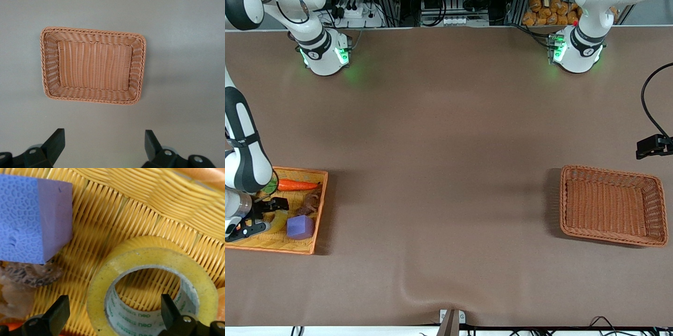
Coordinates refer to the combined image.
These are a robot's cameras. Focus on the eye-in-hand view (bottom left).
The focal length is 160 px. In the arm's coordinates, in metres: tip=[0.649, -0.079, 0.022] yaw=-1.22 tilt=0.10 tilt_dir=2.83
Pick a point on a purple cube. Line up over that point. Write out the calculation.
Purple cube: pixel (28, 215)
Going straight down, the gripper lands at: (117, 286)
Error right in the picture: about -0.053 m
Error up in the picture: about 0.088 m
Picture right, in the arm's axes = (cos(yaw), sin(yaw)) = (cos(-1.22), sin(-1.22)) = (0.344, -0.939)
Picture up, in the arm's axes = (-sin(yaw), cos(yaw)) = (0.939, 0.344)
Move = error right * picture right + error up * picture up = -0.053 * (0.344, -0.939) + 0.088 * (0.939, 0.344) = (0.064, 0.080) m
Goal = tip + move = (0.649, -0.079) + (0.064, 0.080) = (0.713, 0.001) m
Length of the move = sqrt(0.064^2 + 0.080^2) = 0.102 m
Lined up before the move (within 0.02 m)? 0.102 >= 0.02, so no
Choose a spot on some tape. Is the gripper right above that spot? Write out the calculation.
Tape: pixel (151, 251)
Going straight down, the gripper lands at: (117, 286)
Error right in the picture: about 0.033 m
Error up in the picture: about 0.058 m
Picture right, in the arm's axes = (cos(yaw), sin(yaw)) = (cos(-1.22), sin(-1.22)) = (0.344, -0.939)
Picture up, in the arm's axes = (-sin(yaw), cos(yaw)) = (0.939, 0.344)
Move = error right * picture right + error up * picture up = 0.033 * (0.344, -0.939) + 0.058 * (0.939, 0.344) = (0.066, -0.011) m
Goal = tip + move = (0.649, -0.079) + (0.066, -0.011) = (0.715, -0.090) m
Length of the move = sqrt(0.066^2 + (-0.011)^2) = 0.067 m
Lined up (within 0.02 m)? 0.067 >= 0.02, so no
